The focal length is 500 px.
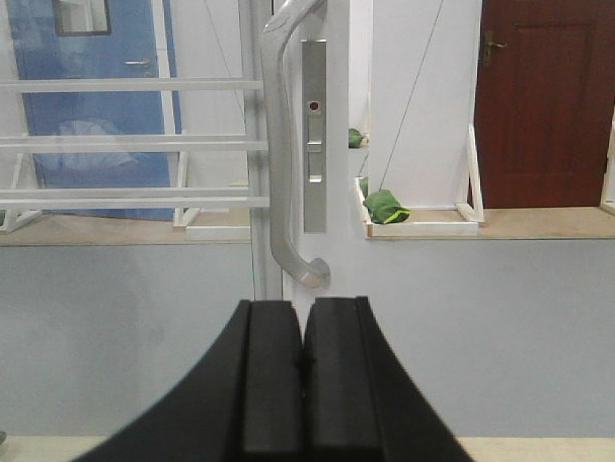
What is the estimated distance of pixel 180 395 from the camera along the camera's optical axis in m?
0.08

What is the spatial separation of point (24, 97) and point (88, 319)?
0.31 metres

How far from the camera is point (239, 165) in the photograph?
1.903ft

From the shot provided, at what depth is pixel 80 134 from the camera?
0.57m

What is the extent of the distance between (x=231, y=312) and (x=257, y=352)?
55.2 cm

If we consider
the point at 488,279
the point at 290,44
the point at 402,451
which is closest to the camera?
the point at 402,451

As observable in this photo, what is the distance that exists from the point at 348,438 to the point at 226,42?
0.54 metres

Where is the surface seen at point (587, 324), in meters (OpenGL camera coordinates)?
(1.012, -0.338, -1.866)

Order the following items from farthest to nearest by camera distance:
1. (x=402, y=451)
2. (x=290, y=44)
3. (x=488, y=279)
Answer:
(x=488, y=279)
(x=290, y=44)
(x=402, y=451)

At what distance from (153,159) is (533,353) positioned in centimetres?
154.1

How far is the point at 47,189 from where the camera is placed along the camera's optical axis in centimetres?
59.1

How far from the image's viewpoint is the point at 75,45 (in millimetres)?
544

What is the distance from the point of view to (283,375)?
90 mm

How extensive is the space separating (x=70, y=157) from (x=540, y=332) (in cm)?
172.1

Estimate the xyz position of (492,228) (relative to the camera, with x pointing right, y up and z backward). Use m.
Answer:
(1.037, 0.015, -2.838)

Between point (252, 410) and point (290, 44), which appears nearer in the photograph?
point (252, 410)

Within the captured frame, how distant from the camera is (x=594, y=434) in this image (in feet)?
4.48

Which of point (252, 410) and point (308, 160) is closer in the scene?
point (252, 410)

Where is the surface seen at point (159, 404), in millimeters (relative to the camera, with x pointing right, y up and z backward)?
(-24, -28, -83)

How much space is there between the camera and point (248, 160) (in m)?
0.58

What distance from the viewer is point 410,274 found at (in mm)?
2329

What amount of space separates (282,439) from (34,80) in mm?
591

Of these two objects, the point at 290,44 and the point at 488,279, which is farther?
the point at 488,279
